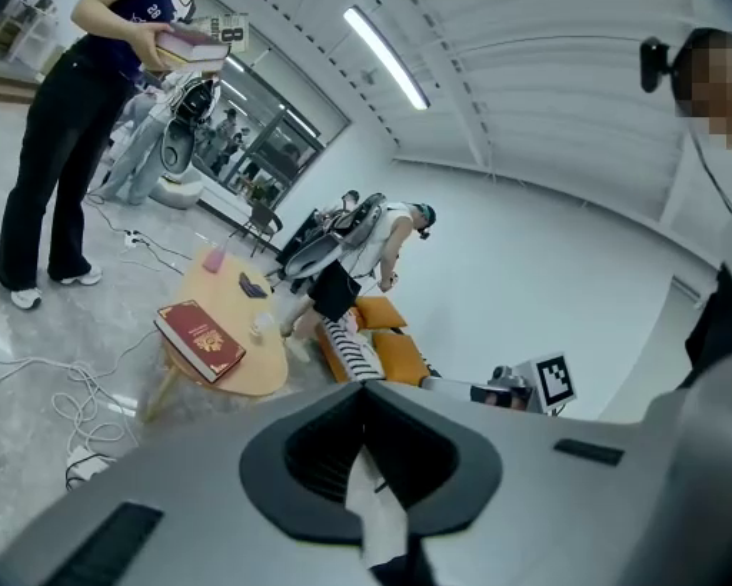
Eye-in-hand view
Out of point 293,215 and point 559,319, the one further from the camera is point 293,215.
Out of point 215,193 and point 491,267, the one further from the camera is point 215,193.
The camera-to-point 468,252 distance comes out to 6.6 feet.
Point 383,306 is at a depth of 7.0 feet.
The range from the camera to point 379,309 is 6.8 feet.
